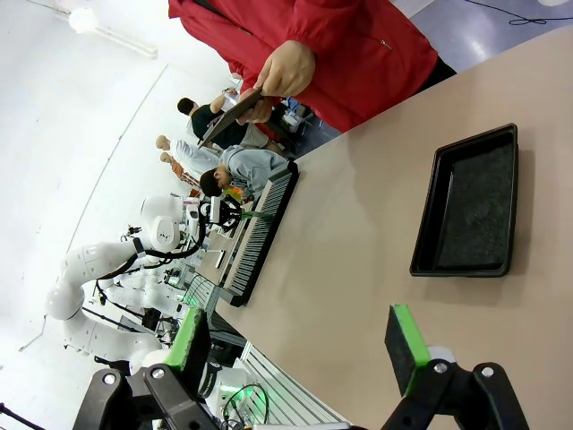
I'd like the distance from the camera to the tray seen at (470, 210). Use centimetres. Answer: Estimated at 34.8 cm.
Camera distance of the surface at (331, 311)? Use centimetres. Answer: It's 54.3 cm away.
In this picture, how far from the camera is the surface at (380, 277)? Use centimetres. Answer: The surface at (380, 277) sits about 46.8 cm away.
